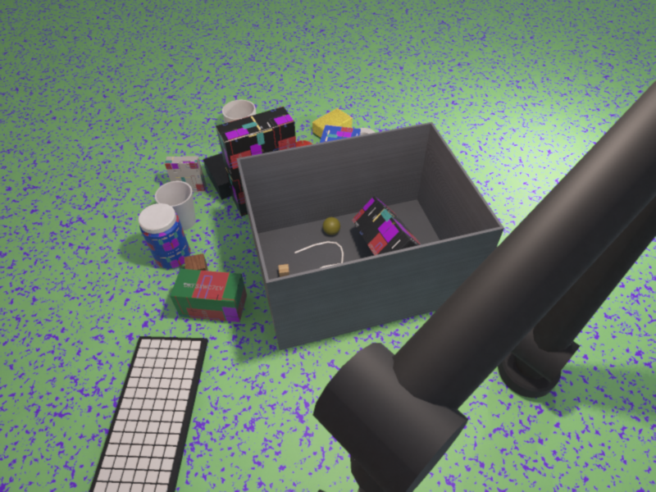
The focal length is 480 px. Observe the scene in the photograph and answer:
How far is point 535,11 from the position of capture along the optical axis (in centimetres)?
174.4

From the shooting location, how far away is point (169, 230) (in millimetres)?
951

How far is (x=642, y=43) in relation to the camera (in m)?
1.59

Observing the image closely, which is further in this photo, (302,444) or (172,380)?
(172,380)

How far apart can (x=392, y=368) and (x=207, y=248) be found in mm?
789

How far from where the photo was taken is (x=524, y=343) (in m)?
0.78

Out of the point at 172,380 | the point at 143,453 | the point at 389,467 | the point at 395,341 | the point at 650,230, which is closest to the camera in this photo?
the point at 389,467

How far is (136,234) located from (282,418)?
550mm

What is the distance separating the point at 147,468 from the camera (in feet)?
2.50

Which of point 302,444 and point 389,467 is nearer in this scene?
point 389,467

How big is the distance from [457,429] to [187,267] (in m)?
0.77

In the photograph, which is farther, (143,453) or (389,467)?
(143,453)

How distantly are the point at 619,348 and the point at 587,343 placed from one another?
0.06 meters

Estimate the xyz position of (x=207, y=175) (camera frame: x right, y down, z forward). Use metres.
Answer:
(-0.301, -0.178, 1.213)

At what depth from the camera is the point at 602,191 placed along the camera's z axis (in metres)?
0.35

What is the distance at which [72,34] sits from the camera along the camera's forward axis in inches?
66.41

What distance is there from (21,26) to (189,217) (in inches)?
49.08

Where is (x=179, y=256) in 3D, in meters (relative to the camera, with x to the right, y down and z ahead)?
(-0.309, 0.021, 1.010)

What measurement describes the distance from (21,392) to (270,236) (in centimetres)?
54.8

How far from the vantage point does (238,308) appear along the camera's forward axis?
3.030ft

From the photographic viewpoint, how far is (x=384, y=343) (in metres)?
0.91

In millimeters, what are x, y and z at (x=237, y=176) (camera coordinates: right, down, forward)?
(-193, -148, 1033)

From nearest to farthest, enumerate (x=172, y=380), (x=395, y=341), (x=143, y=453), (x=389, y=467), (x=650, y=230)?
(x=389, y=467)
(x=650, y=230)
(x=143, y=453)
(x=172, y=380)
(x=395, y=341)
